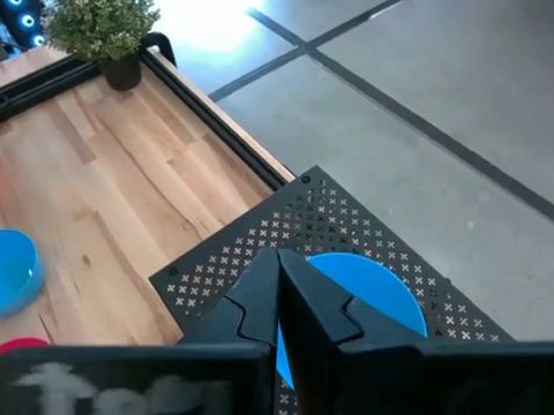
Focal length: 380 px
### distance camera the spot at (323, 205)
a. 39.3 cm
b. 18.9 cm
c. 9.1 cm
a

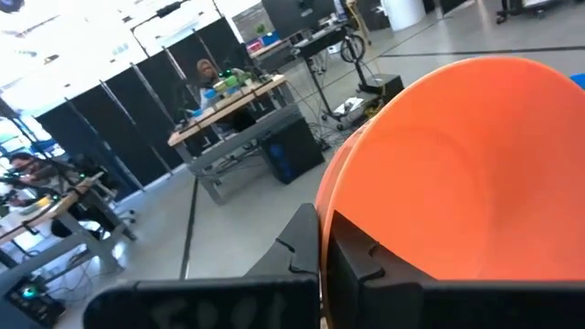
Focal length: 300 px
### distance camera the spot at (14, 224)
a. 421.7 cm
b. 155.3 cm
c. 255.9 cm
c

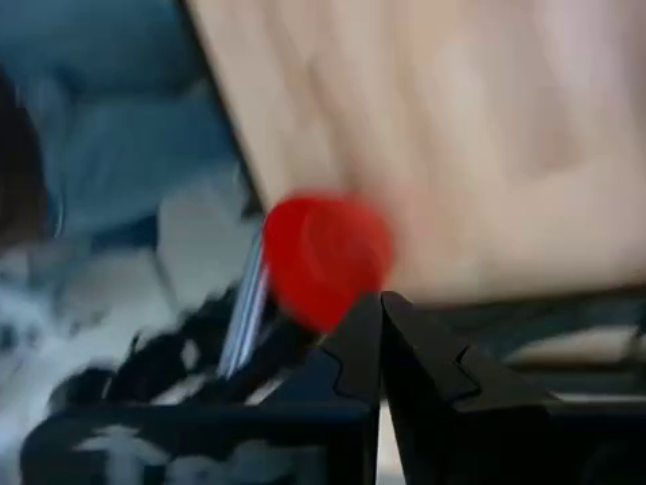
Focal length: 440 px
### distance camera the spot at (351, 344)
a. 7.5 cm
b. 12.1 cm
a

